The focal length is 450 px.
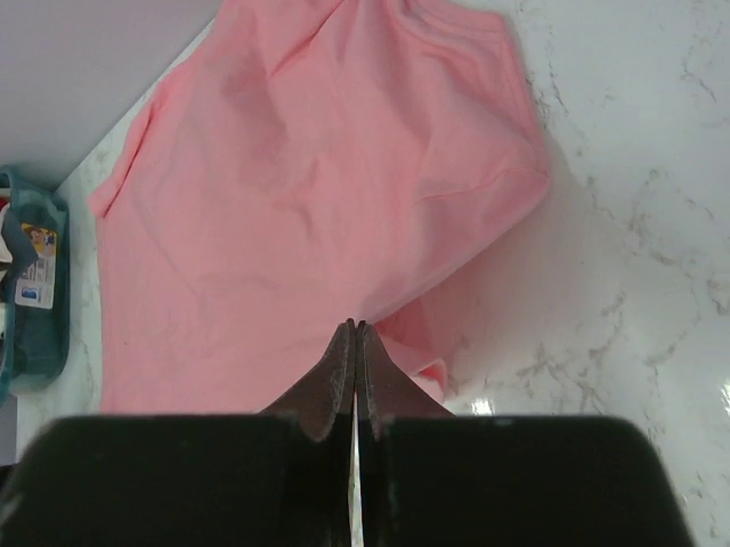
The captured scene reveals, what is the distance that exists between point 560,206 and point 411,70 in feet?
0.507

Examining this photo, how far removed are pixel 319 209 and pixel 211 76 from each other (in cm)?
22.3

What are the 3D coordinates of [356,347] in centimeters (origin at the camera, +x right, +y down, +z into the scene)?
(-0.2, 2.0, 12.3)

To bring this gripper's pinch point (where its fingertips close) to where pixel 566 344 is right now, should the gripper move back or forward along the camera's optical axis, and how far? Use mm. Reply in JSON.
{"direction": "forward", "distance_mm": 106}

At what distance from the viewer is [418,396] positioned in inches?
3.49

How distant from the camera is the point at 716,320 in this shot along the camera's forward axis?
217 mm

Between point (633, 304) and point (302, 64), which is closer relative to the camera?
point (633, 304)

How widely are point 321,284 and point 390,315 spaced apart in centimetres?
8.0

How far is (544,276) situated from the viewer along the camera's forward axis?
0.877 ft

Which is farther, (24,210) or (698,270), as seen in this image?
(24,210)

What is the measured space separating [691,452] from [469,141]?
206mm

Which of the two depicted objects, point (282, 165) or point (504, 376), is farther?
point (282, 165)

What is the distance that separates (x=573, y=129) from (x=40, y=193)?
2.524 ft

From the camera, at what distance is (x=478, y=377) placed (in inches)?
11.14

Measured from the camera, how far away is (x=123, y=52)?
55.3cm

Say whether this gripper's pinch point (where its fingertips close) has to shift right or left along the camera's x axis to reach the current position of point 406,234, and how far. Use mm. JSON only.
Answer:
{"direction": "right", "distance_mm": 30}

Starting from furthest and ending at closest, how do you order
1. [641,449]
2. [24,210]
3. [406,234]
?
[24,210]
[406,234]
[641,449]

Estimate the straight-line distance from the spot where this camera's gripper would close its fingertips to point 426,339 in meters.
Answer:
0.165

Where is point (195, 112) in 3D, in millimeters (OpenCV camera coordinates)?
(-182, -176, 480)

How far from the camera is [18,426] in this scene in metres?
0.718

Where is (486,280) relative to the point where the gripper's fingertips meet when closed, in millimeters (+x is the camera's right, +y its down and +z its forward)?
(82, -17, 139)

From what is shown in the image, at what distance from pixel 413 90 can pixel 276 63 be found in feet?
0.558

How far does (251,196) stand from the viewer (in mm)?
418

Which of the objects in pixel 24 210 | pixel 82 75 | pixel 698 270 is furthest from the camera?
pixel 24 210

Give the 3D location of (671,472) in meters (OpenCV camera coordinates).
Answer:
(0.153, 0.098, 0.219)

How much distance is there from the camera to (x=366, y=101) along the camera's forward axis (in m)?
0.341

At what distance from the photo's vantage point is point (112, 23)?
51.4cm
